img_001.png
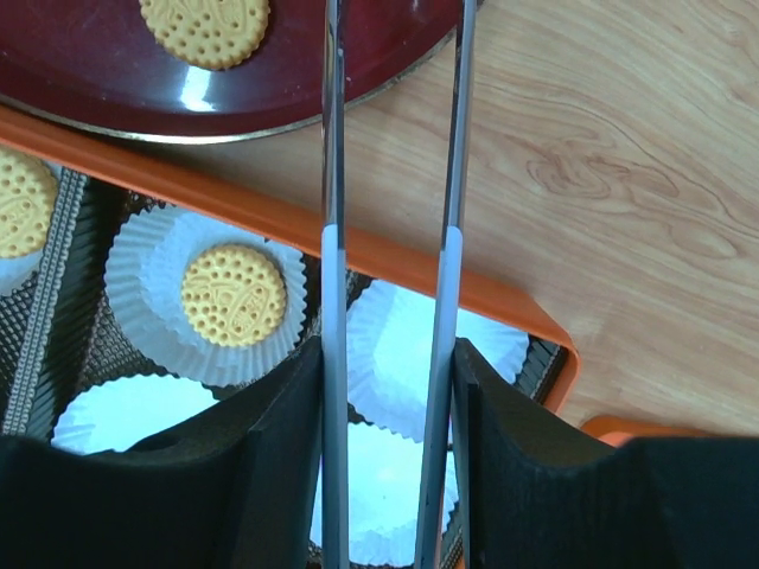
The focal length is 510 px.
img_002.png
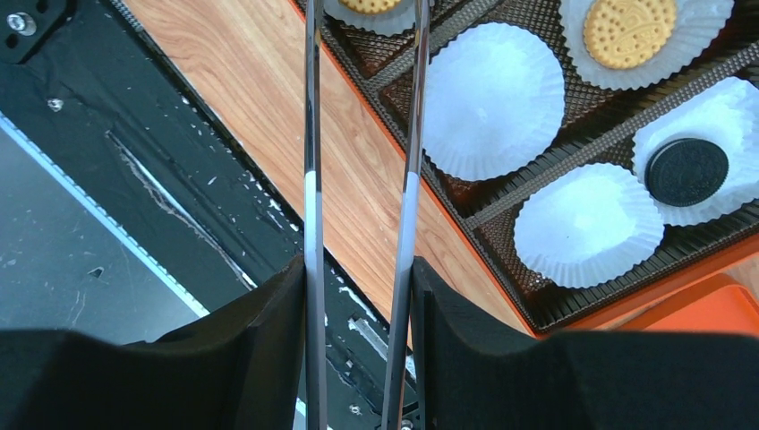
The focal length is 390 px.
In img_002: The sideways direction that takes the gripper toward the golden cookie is right.
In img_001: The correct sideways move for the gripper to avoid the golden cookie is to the right.
